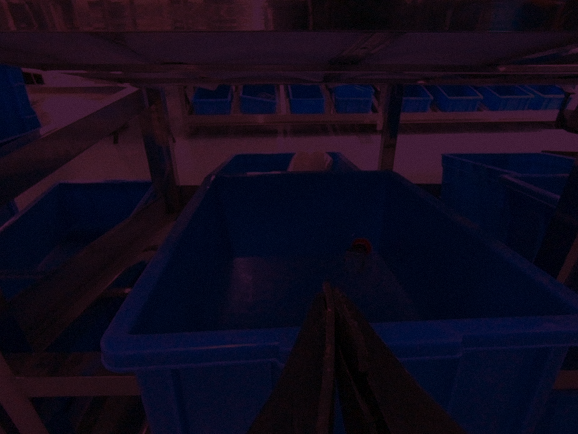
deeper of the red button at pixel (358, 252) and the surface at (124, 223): surface at (124, 223)
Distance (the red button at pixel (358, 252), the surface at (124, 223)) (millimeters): 533
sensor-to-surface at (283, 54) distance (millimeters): 427
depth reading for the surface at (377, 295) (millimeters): 616
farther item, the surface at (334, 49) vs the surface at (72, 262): surface at (72, 262)
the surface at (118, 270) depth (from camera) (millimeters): 761
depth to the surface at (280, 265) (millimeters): 706
